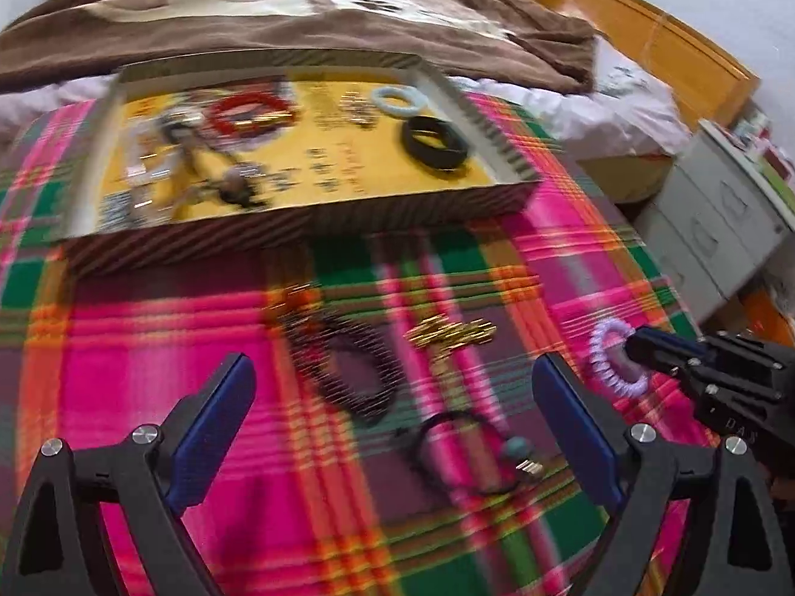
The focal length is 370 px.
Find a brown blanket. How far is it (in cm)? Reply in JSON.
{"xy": [165, 3], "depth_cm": 54.3}
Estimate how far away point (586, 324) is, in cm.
22.9
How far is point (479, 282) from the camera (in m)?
0.230
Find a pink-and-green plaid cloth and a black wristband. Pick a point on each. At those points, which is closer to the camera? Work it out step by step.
Pink-and-green plaid cloth: pixel (316, 517), depth ≈ 12.3 cm
Black wristband: pixel (455, 150), depth ≈ 30.7 cm
Comparison: 12.3 < 30.7
Closer to the camera: pink-and-green plaid cloth
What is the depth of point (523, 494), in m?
0.146
